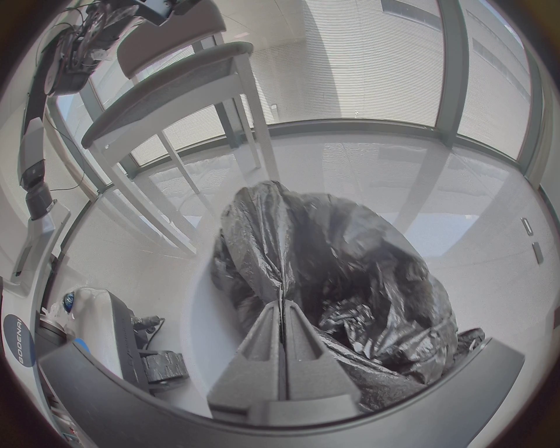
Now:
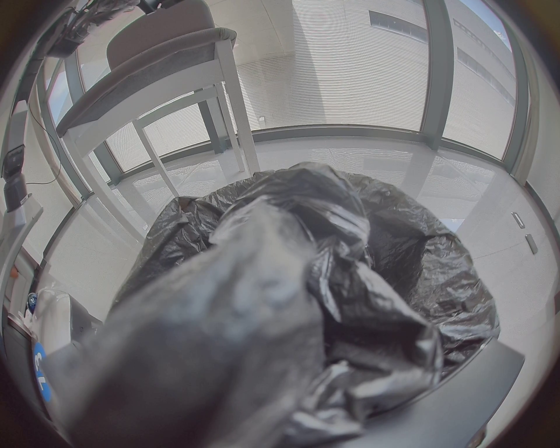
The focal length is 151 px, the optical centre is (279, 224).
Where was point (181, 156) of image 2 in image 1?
[197, 150]
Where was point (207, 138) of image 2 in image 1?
[223, 133]
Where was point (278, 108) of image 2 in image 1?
[293, 102]
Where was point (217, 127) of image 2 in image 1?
[232, 122]
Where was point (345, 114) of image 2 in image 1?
[359, 107]
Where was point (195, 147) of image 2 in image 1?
[211, 142]
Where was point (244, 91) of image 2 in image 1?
[258, 86]
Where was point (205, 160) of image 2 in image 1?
[221, 155]
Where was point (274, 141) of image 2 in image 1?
[288, 135]
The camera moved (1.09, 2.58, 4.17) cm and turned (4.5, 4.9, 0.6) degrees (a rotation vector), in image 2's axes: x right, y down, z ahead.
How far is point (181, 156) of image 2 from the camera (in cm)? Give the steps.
In image 1: (197, 150)
Lens distortion: too large to triangulate
Depth ~ 97.6 cm
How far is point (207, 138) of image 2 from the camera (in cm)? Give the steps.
In image 1: (223, 133)
Lens distortion: too large to triangulate
Depth ~ 91.9 cm
